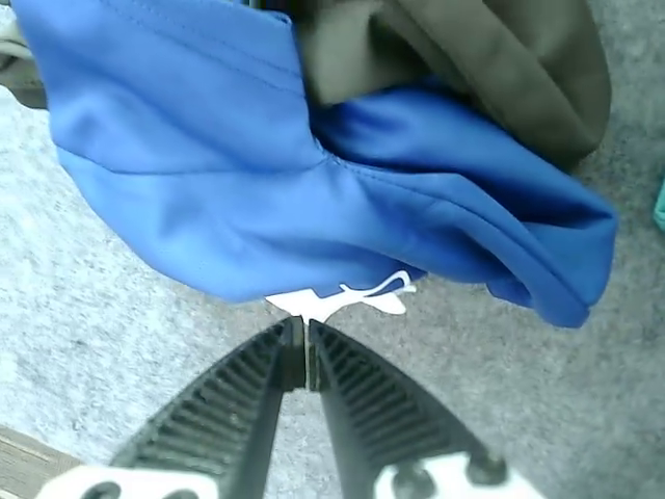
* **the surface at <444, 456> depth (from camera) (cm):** 8.0
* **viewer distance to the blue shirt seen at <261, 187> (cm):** 16.3
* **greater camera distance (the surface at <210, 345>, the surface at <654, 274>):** surface at <210, 345>
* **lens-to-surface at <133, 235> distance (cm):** 19.0
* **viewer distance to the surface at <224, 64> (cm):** 13.7
